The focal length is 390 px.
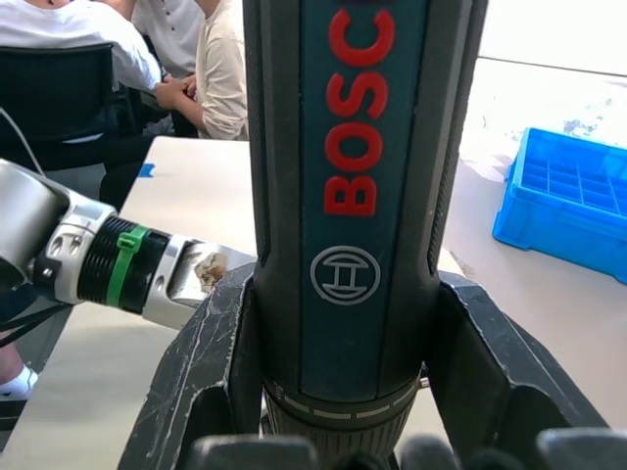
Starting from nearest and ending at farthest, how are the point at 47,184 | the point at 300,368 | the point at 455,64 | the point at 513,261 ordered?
the point at 455,64 < the point at 300,368 < the point at 47,184 < the point at 513,261

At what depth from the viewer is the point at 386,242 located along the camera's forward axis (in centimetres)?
6.3

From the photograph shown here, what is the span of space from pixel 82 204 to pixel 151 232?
0.050m

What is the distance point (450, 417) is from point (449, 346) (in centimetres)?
1.4

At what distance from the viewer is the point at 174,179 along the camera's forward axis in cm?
52.7

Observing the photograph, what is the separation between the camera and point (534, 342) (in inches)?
2.47

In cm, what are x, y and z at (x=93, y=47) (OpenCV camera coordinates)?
(-61.0, -50.5, 103.7)

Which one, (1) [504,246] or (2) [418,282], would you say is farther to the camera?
(1) [504,246]

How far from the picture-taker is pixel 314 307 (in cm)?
6.9

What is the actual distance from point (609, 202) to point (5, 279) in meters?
0.698

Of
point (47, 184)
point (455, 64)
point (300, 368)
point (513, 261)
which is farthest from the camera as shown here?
point (513, 261)

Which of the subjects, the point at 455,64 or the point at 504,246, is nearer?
the point at 455,64

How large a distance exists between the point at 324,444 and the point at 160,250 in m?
0.199

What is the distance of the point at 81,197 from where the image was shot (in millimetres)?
260

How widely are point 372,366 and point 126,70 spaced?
53.36 inches

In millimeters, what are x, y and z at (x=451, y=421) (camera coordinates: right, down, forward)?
(26, 36, 73)

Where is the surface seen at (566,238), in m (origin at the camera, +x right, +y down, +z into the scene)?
(0.293, 0.008, 0.448)

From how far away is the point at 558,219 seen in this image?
1.448ft

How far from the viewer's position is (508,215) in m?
0.468

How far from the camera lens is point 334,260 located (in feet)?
0.213

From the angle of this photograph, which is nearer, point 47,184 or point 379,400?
point 379,400

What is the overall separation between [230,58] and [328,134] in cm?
99.4

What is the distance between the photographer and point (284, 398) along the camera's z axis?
0.082 m
